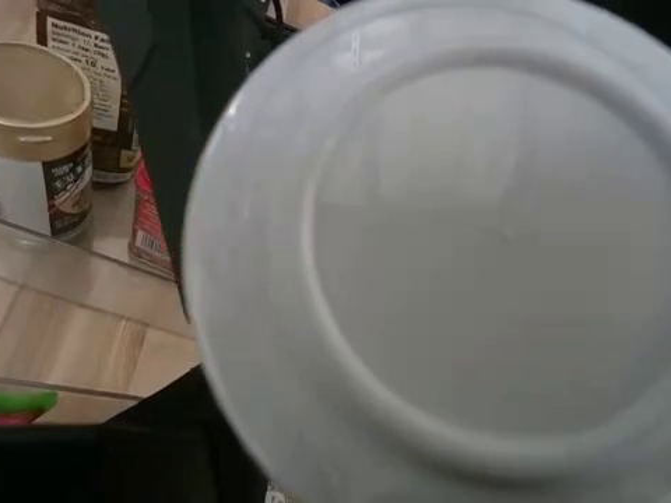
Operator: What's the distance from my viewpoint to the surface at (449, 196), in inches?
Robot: 2.2 inches
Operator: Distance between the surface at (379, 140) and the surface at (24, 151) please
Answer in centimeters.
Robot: 22.5 centimeters
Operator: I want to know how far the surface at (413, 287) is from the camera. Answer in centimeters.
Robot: 5.5 centimeters
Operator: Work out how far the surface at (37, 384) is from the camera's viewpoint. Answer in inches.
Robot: 10.1 inches
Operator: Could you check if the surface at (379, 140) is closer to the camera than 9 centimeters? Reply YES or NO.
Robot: YES
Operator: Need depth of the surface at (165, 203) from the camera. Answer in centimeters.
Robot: 7.1 centimeters
